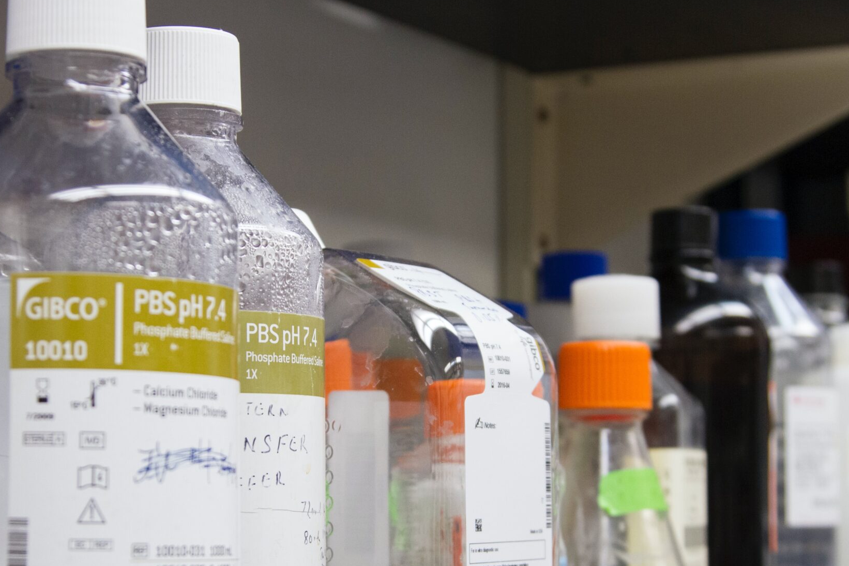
Any idea how far the label on flask at (121,472) is from the clear plastic bottle at (75,406)?
A: 13 millimetres
B: 4 millimetres
C: 23 millimetres
D: 8 millimetres
-> C
Which is more close to camera, the orange bottle cap at (605,374) or the white bottle cap at (76,8)?
A: the orange bottle cap
B: the white bottle cap
-> B
Does the orange bottle cap at (605,374) measure less than 21 millimetres from side to side?
A: Yes
B: No
-> B
Depth to the clear plastic bottle at (75,406), please.
A: 877 millimetres
B: 618 millimetres
-> B
